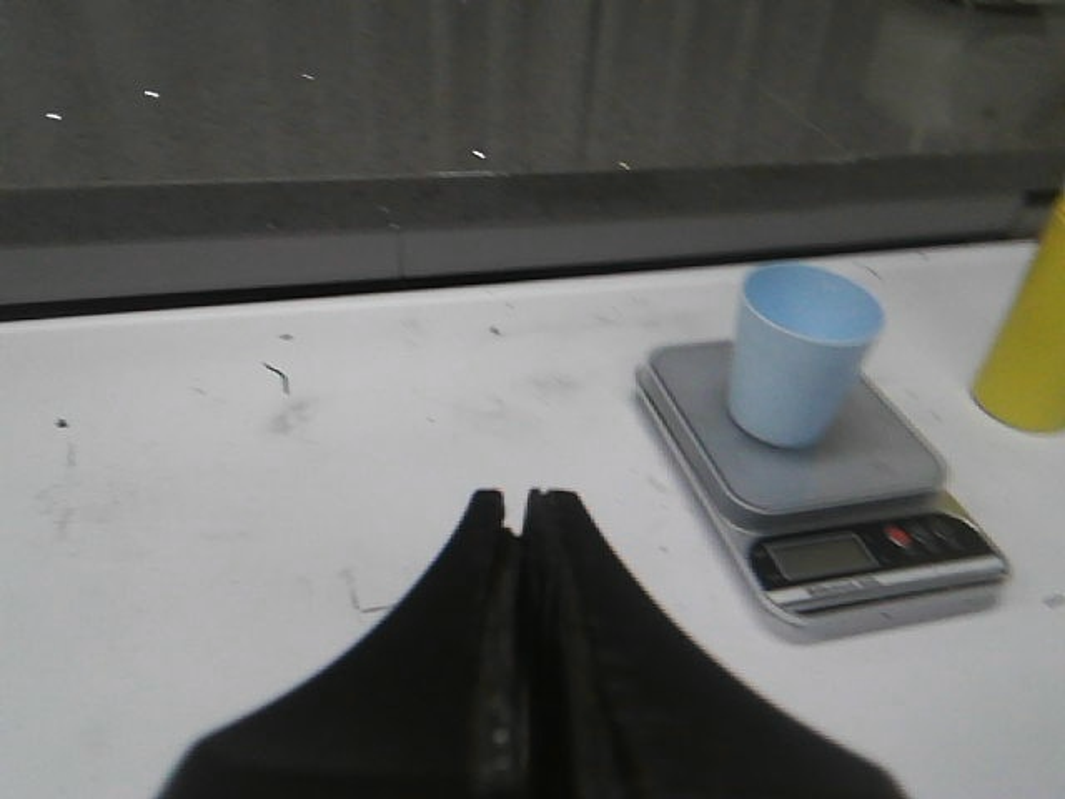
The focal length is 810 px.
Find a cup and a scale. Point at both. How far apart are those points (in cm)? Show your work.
Cup: pixel (789, 370), depth ≈ 42.8 cm
Scale: pixel (849, 540), depth ≈ 43.9 cm
Difference in the image plane ≈ 9.7 cm
Depth difference = 43.9 − 42.8 = 1.1 cm
Straight-line distance = √(difference in the image plane² + depth difference²) = √(9.7² + 1.1²) = 9.8 cm
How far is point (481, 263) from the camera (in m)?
0.646
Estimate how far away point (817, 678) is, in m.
0.396
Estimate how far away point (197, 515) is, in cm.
44.0
